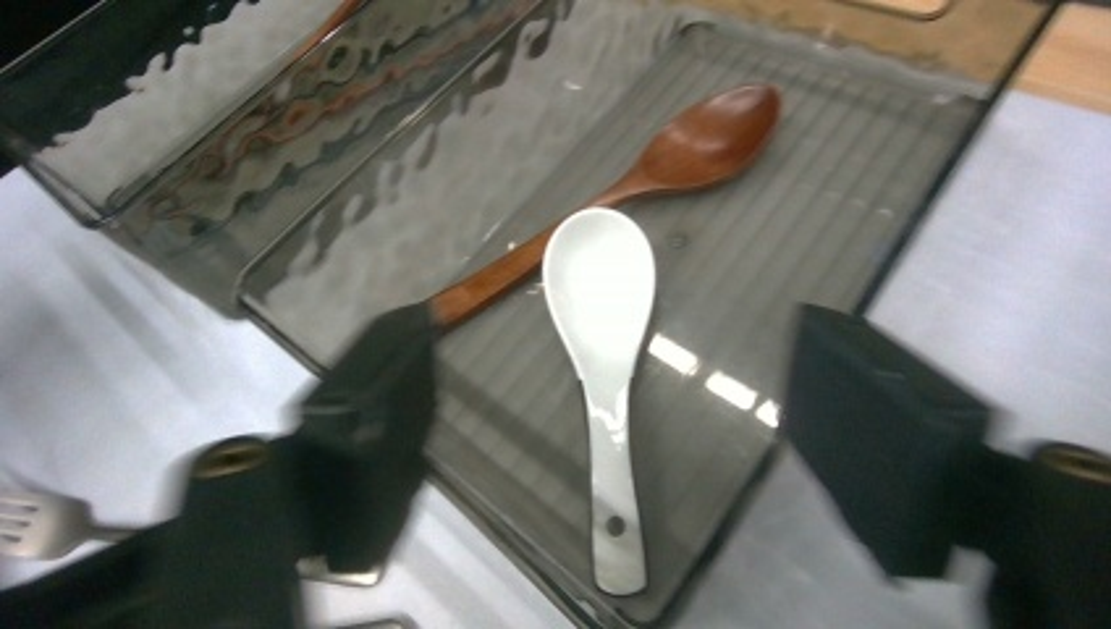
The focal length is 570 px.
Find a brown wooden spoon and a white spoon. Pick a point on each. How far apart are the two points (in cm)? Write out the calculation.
Brown wooden spoon: pixel (708, 145), depth ~ 23.4 cm
White spoon: pixel (598, 266), depth ~ 21.5 cm
Gap across the image ~ 6.9 cm
Depth gap = 23.4 - 21.5 = 1.9 cm
Distance = sqrt(gap across the image**2 + depth gap**2) = sqrt(6.9**2 + 1.9**2) = 7.2 cm
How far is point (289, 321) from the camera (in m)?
0.19
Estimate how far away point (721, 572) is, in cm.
17.6
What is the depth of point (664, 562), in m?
0.18
